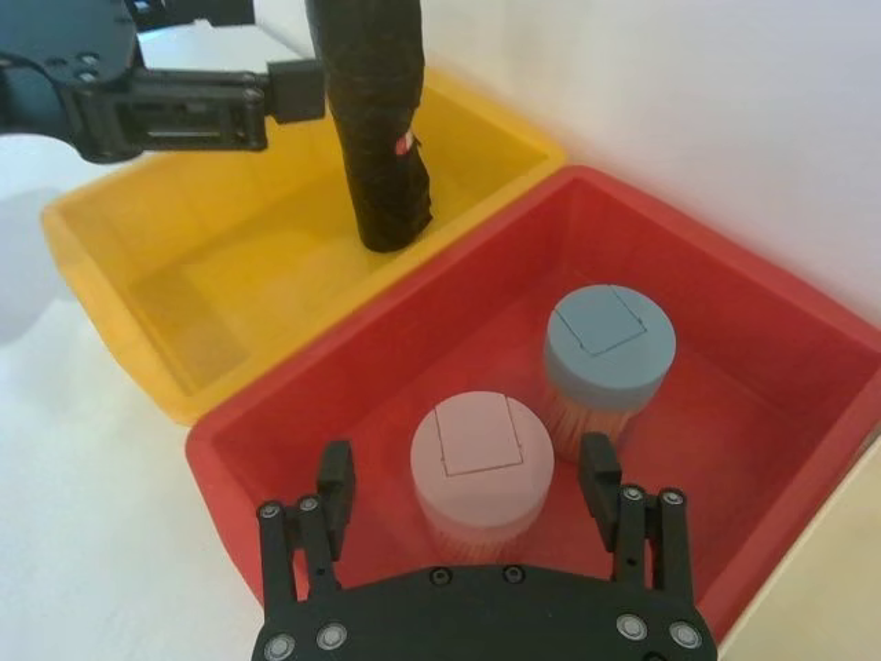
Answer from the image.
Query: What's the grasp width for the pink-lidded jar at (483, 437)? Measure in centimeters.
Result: 4.9
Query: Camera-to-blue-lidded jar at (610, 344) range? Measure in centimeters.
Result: 20.7
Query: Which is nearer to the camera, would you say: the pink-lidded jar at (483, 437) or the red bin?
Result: pink-lidded jar
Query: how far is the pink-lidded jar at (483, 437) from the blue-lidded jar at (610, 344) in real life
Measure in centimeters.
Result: 6.1
